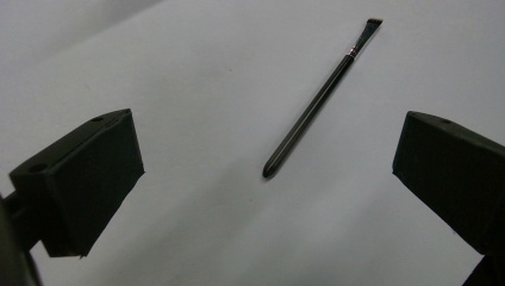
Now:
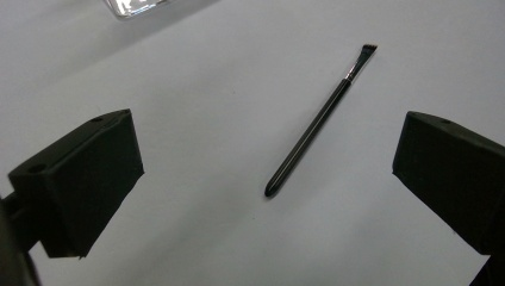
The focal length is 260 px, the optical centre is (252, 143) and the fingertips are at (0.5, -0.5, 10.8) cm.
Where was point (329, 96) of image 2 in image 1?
[330, 74]
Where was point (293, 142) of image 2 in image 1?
[293, 121]
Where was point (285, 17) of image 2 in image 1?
out of view
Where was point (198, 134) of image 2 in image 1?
[193, 113]
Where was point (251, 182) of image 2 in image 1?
[249, 163]
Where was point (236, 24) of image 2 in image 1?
out of view
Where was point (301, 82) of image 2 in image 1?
[302, 59]
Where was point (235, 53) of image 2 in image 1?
[232, 28]
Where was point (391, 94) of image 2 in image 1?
[396, 71]
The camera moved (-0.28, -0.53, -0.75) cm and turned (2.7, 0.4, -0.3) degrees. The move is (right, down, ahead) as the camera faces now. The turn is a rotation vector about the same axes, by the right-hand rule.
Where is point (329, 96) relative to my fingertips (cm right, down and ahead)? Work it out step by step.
Same point in image 1: (330, 74)
Lens distortion: small
Without the rotation = (330, 74) rotated by (-2.7, -0.4, 0.3) degrees = (327, 87)
Parallax in y = 87 - 96 = -9 px, too small to triangulate
Depth by eye ≈ 18.7 cm
Right of the camera = (x - centre x) * depth / focal length = (329 - 252) * 18.7 / 260 = 5.5 cm
Down from the camera = (y - centre y) * depth / focal length = (96 - 143) * 18.7 / 260 = -3.4 cm
From the fingertips = (right, down, depth) - fingertips = (5.5, -3.4, 18.7) - (0.5, -0.5, 10.8) = (5.0, -2.9, 7.9) cm
Between the fingers? no
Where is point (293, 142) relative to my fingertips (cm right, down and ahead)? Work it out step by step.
Same point in image 1: (293, 121)
Lens distortion: small
Without the rotation = (293, 121) rotated by (-2.7, -0.4, 0.3) degrees = (291, 134)
Parallax in y = 134 - 142 = -8 px, too small to triangulate
Depth by eye ≈ 17.0 cm
Right of the camera = (x - centre x) * depth / focal length = (293 - 252) * 17.0 / 260 = 2.7 cm
Down from the camera = (y - centre y) * depth / focal length = (142 - 143) * 17.0 / 260 = -0.1 cm
From the fingertips = (right, down, depth) - fingertips = (2.7, -0.1, 17.0) - (0.5, -0.5, 10.8) = (2.2, 0.4, 6.2) cm
Between the fingers? no
